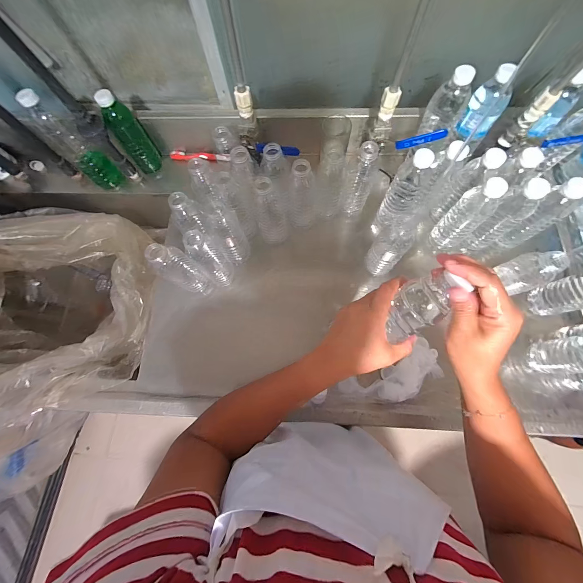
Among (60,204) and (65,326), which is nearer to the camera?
(60,204)

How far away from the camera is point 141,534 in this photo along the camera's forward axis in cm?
21.5

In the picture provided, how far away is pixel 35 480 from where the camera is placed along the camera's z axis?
1115 millimetres

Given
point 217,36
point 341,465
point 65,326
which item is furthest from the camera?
point 65,326

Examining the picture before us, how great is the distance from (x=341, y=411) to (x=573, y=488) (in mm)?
1505

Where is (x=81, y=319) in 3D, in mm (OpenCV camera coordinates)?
(-780, 104, 989)

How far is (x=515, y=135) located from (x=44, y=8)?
94.2 centimetres

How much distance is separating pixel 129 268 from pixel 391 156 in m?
0.665

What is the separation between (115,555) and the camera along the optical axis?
0.670 feet

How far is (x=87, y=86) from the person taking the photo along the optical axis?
0.666 meters

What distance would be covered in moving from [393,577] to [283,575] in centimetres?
7.9

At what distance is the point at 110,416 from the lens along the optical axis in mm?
1309

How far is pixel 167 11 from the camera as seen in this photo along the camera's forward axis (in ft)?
1.707

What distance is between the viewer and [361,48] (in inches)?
21.42

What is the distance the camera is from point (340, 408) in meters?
0.490

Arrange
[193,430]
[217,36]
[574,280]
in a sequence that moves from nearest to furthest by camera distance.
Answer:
[193,430]
[574,280]
[217,36]

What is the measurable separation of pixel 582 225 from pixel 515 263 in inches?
10.41

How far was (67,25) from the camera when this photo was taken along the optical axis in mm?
539

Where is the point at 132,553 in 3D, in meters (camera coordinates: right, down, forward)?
(-0.120, 0.199, 0.202)

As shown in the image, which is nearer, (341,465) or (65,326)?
(341,465)

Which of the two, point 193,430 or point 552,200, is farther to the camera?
point 552,200

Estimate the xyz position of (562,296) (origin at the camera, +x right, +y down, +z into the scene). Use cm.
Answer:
(47.6, 0.9, 46.9)

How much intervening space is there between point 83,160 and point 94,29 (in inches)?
10.28
